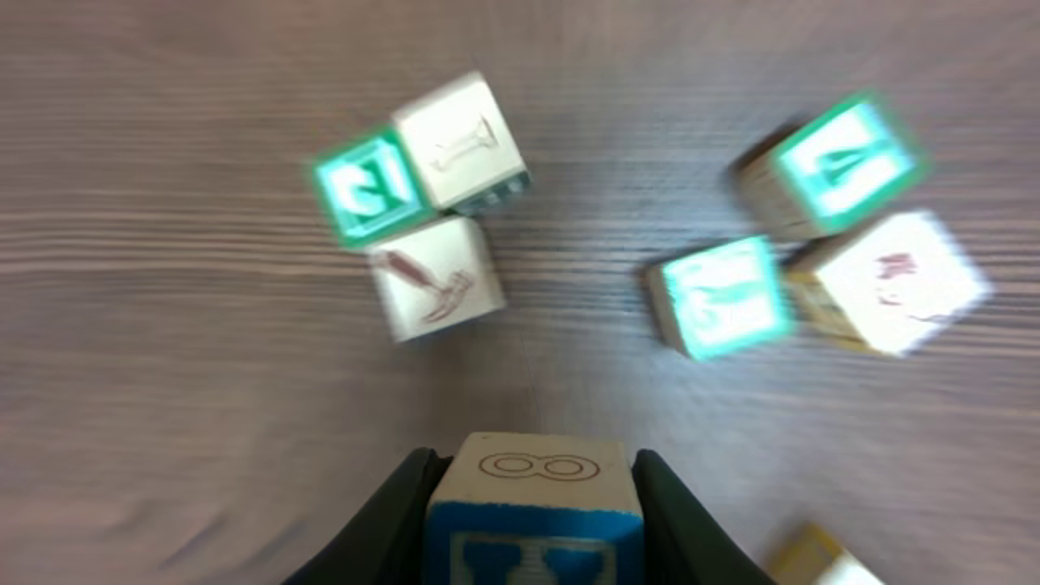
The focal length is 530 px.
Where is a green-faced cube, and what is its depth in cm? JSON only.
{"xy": [847, 163], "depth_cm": 14.6}
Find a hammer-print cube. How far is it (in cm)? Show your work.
Position in the image: (431, 265)
Opposite edges: (381, 294), (487, 258)
Span in pixels = √((487 − 381)² + (294 − 258)²) = 112 px
Actual span ≈ 3.4 cm
Distance from the camera = focal length × actual span ÷ span in pixels = 530 × 3.4 ÷ 112 = 16.1 cm
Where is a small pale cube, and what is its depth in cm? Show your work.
Position in the image: (532, 512)
Opposite edges: (428, 508), (639, 508)
Span in pixels = 639 − 428 = 211 px
Actual span ≈ 2.9 cm
Distance from the camera = focal length × actual span ÷ span in pixels = 530 × 2.9 ÷ 211 = 7.3 cm
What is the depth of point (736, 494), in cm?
18.1
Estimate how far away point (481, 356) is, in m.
0.190
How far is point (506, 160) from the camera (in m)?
0.157
